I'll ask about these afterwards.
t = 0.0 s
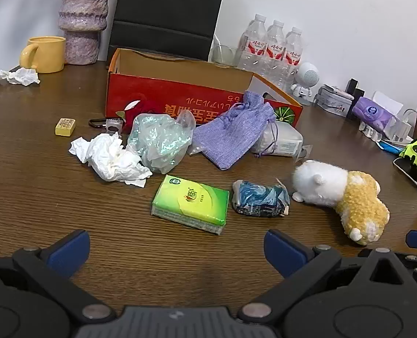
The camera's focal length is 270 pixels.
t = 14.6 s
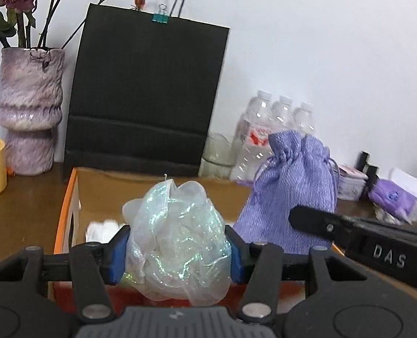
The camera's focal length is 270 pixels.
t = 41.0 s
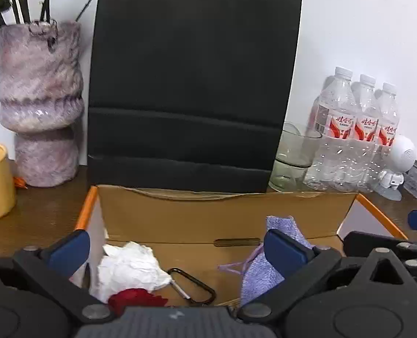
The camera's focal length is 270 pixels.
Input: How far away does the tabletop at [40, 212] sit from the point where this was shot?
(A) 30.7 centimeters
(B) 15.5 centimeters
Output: (A) 30.7 centimeters
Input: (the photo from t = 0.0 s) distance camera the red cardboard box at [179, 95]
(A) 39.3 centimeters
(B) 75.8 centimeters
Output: (A) 39.3 centimeters
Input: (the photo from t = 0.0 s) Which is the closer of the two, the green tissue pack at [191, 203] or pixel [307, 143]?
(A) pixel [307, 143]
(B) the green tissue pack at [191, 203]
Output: (B) the green tissue pack at [191, 203]
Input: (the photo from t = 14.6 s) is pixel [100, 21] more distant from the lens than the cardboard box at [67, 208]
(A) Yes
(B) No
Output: (A) Yes
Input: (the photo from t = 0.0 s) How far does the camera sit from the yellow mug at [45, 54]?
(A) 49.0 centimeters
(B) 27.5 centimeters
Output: (A) 49.0 centimeters
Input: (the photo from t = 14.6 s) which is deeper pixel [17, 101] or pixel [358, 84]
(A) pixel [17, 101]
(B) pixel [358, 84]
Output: (B) pixel [358, 84]
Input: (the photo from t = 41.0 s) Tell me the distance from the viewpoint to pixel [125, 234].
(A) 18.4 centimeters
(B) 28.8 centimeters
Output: (B) 28.8 centimeters
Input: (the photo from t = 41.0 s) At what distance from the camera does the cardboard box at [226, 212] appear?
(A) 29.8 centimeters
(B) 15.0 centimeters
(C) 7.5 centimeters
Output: (A) 29.8 centimeters
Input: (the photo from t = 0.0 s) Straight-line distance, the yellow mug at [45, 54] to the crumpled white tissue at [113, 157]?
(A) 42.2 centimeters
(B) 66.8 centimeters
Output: (A) 42.2 centimeters
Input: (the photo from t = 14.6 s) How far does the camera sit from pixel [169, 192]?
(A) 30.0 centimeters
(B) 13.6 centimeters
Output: (B) 13.6 centimeters
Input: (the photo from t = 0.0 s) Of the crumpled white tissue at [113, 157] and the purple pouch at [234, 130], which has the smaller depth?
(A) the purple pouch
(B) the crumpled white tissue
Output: (B) the crumpled white tissue
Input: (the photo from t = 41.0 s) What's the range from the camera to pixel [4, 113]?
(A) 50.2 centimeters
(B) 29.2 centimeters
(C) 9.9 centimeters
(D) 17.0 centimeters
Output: (B) 29.2 centimeters
